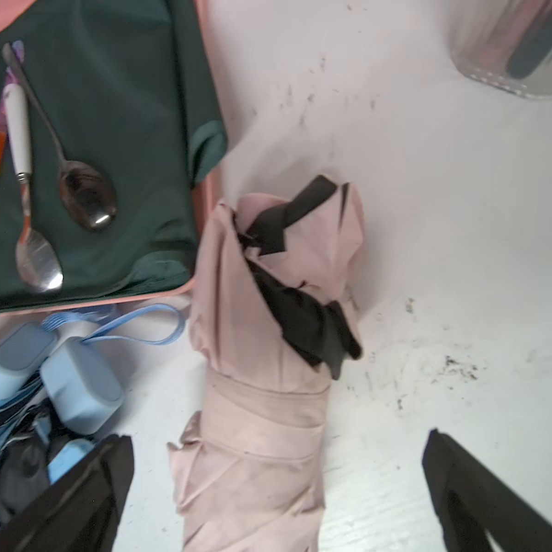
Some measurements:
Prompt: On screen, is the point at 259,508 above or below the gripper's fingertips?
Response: Below

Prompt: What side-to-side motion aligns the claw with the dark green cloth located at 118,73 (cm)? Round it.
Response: 12 cm to the left

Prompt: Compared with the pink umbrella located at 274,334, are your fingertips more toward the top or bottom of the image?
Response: Bottom

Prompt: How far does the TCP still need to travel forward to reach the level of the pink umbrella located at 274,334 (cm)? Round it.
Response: Approx. 5 cm

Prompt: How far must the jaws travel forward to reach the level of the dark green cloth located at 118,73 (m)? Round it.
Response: Approx. 0.20 m

